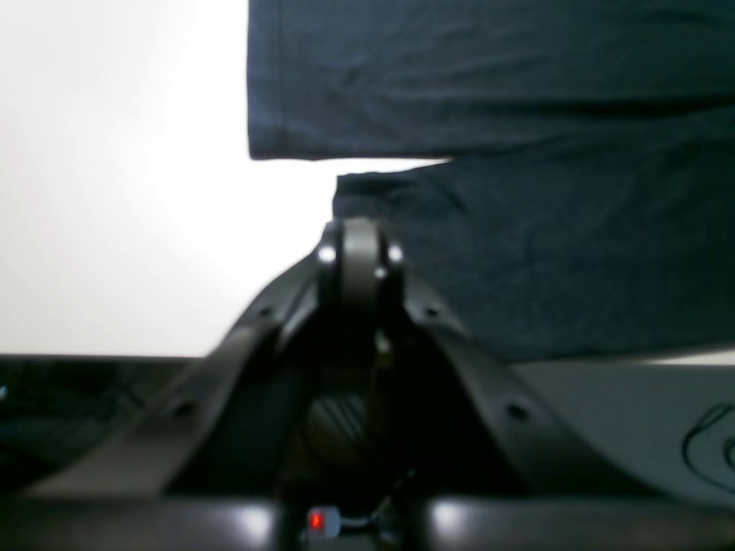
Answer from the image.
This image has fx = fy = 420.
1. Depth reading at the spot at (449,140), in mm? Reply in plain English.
Looks like 237mm.
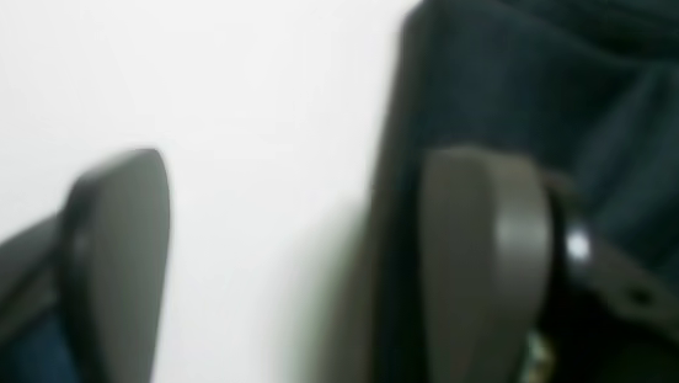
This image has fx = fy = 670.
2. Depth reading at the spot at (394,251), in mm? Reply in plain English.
Looks like 133mm.
